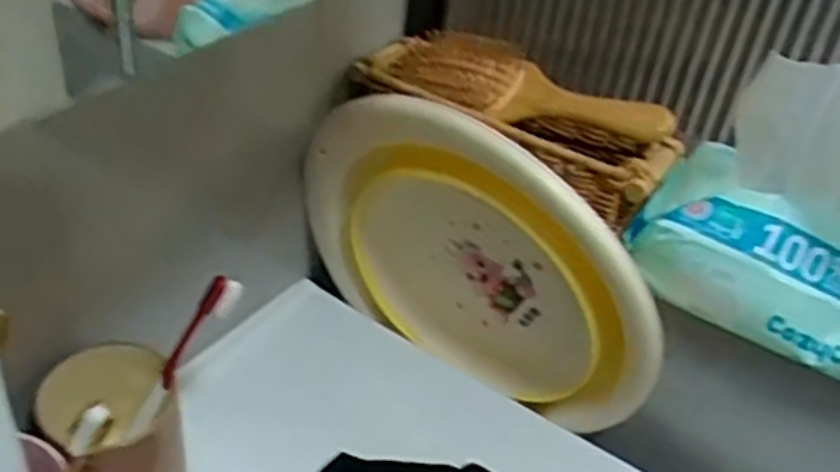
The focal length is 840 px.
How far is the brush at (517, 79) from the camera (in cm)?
61.5
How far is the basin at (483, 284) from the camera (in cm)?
60.5
